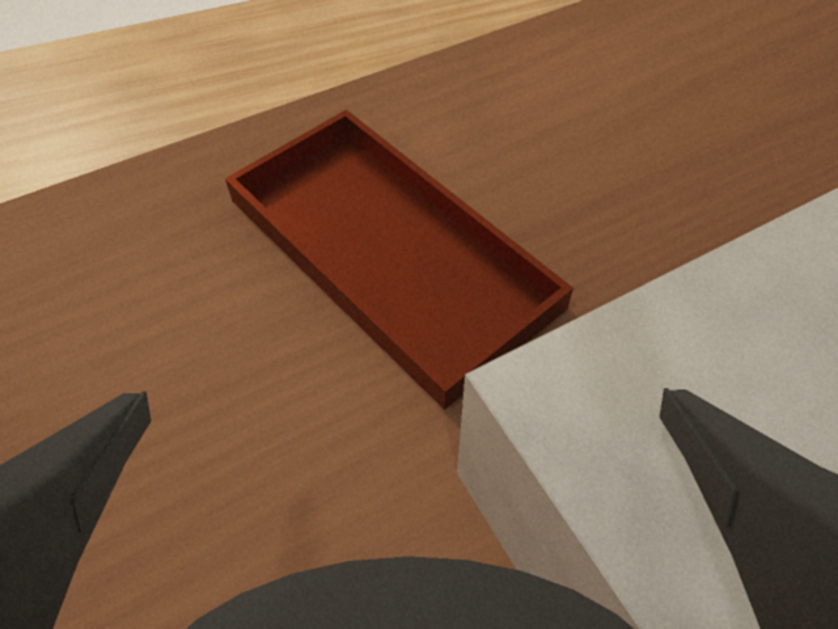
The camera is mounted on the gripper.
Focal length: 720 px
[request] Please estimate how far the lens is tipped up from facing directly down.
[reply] 35 degrees
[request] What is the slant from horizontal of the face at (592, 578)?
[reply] 90 degrees
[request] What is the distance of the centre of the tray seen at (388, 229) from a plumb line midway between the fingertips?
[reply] 10.1 cm
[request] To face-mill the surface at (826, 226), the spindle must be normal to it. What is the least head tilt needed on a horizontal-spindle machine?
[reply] 90 degrees
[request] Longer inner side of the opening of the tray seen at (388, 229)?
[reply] 11.4 cm
